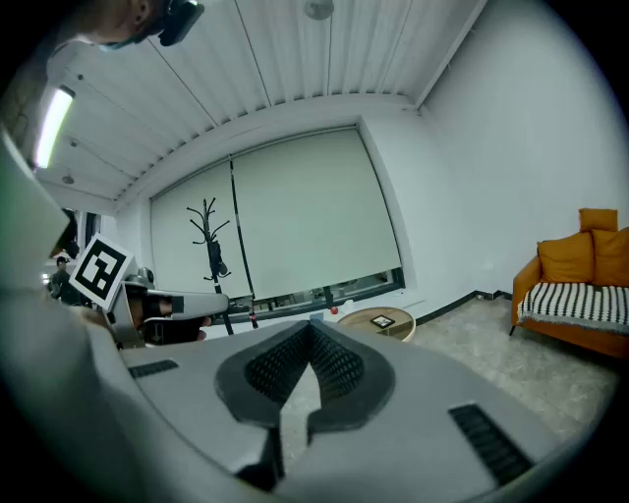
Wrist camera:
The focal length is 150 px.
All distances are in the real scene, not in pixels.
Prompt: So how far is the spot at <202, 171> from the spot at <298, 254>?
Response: 1.79 metres.

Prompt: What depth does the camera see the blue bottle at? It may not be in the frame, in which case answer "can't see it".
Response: can't see it

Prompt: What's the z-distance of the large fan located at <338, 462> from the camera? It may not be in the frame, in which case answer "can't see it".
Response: can't see it

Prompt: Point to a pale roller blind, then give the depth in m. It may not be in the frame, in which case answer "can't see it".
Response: <305, 206>, 1.59 metres

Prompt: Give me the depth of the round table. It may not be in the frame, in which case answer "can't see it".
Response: 0.94 metres.

